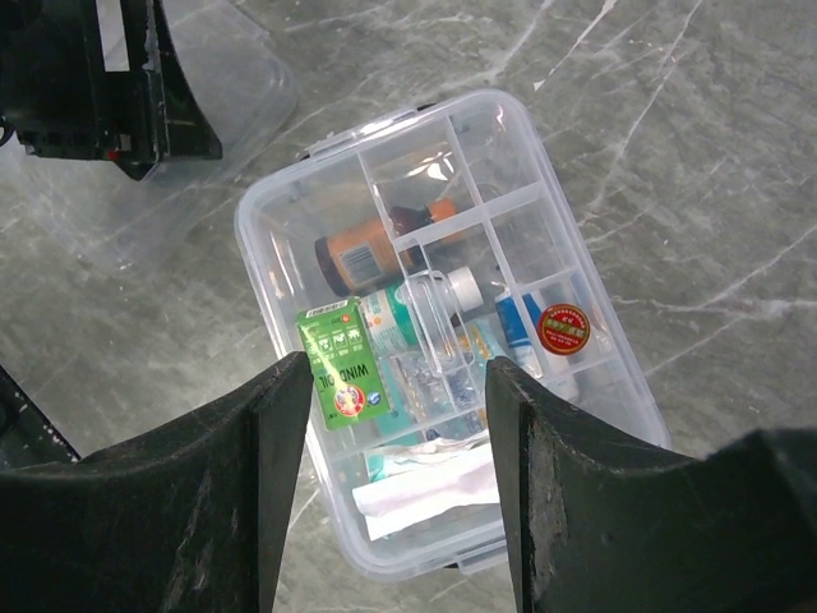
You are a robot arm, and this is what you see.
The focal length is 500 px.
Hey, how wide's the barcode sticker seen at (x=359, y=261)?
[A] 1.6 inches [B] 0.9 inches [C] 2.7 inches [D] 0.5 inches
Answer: [B] 0.9 inches
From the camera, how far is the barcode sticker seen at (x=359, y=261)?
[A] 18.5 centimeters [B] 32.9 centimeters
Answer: [B] 32.9 centimeters
